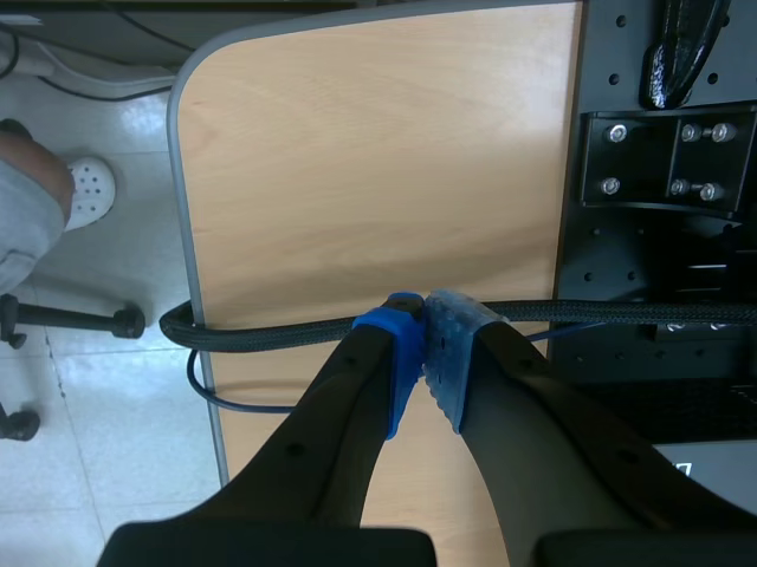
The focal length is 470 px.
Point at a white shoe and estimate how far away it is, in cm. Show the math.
Position in the image: (88, 188)
Opposite edges: (89, 224), (93, 156)
Span in pixels = √((93 - 89)² + (224 - 156)²) = 68 px
Real span ≈ 12.9 cm
Depth = focal length · real span / span in pixels = 470 · 12.9 / 68 = 89.2 cm
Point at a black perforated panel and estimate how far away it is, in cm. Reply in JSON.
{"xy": [662, 235], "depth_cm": 29.8}
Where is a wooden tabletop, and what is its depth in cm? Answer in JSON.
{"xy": [379, 154], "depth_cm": 28.0}
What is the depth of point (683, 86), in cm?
26.5
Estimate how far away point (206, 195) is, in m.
0.282
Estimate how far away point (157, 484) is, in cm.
113.1
